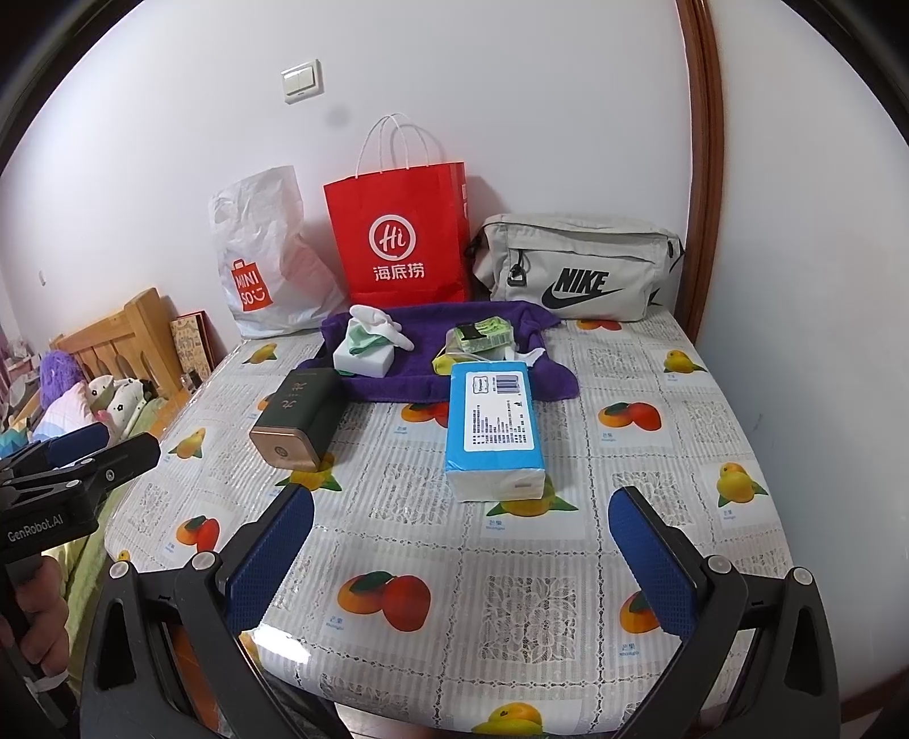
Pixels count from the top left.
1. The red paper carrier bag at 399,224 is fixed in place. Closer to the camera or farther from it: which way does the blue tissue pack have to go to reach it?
farther
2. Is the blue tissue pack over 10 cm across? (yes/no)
no
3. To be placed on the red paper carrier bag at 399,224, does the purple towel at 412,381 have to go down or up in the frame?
up
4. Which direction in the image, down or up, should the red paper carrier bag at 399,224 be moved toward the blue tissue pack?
down
